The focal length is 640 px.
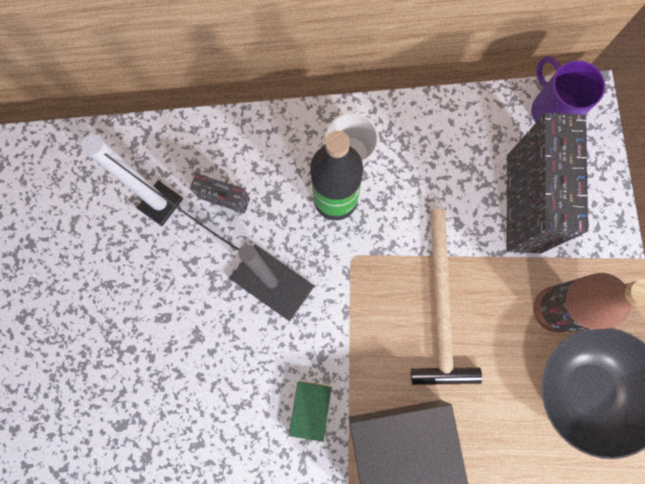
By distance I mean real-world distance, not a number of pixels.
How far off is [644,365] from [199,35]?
2.833ft

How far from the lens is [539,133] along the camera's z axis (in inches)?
36.37

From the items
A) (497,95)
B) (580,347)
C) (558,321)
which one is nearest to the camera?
(558,321)

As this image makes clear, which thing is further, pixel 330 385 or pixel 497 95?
pixel 497 95

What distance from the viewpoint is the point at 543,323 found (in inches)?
40.66

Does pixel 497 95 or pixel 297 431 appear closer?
pixel 297 431

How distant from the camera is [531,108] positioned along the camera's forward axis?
1.11 metres

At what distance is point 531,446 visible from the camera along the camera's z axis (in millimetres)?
1021

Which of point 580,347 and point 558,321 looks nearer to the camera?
point 558,321

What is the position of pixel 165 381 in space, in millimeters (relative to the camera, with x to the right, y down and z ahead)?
(-256, 228, 1046)

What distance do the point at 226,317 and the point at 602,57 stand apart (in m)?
1.39

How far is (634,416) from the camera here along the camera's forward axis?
1.01m

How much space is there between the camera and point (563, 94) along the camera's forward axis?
111.6 centimetres

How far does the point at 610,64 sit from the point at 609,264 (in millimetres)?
988

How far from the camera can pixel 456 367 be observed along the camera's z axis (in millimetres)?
1030

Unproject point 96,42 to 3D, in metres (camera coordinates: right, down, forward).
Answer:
(-0.348, -0.307, 0.987)

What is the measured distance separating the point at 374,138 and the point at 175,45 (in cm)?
35.0

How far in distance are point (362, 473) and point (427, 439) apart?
106 mm

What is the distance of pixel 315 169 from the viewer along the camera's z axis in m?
0.89

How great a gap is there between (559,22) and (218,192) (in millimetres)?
624

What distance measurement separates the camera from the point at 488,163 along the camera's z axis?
1101mm

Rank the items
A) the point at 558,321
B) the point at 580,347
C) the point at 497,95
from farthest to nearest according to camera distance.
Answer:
the point at 497,95, the point at 580,347, the point at 558,321

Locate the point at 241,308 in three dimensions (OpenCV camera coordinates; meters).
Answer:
(-0.134, 0.110, 1.065)
